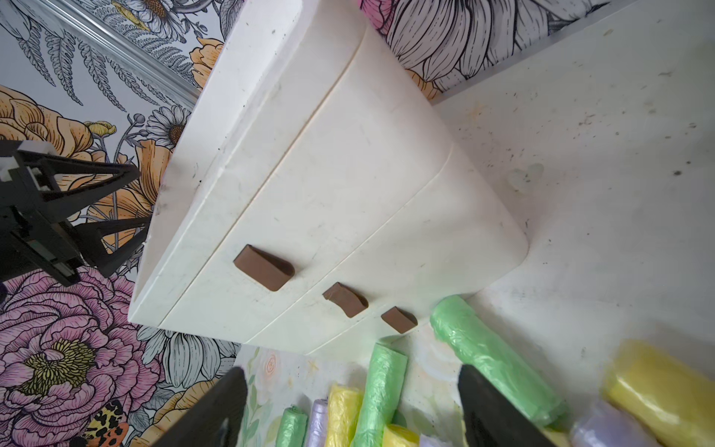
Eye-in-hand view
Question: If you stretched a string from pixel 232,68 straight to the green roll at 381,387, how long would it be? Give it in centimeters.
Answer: The distance is about 35.9 cm.

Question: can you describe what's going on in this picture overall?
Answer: a white cabinet-like piece with three brown handles sits tilted in the view, with floral patterned wall covering behind it. several green, yellow and purple rolled bundles lie near the bottom on a pale, marked surface. a black robot gripper reaches in from the left, and dark gripper fingers show at the bottom edge.

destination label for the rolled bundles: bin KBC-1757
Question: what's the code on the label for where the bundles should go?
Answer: the label says they go to KBC-1757.

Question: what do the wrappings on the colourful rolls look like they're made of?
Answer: thin, shiny plastic

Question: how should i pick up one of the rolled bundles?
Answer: grip it gently around the middle so the thin wrapping doesn't tear or get crushed.

